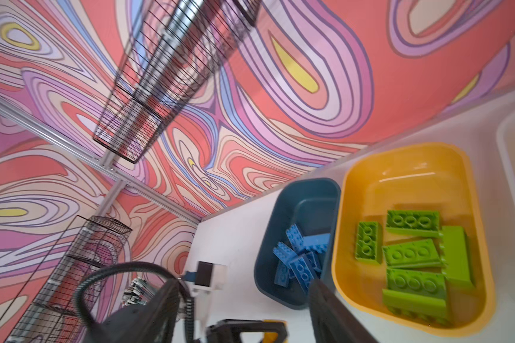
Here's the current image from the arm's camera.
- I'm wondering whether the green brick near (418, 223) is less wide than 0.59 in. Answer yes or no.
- No
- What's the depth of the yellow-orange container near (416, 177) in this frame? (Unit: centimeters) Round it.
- 35 cm
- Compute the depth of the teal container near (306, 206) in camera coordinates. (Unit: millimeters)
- 505 mm
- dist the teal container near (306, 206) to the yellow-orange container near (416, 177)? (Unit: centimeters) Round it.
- 22 cm
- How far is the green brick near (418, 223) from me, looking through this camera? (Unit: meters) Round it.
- 0.30 m
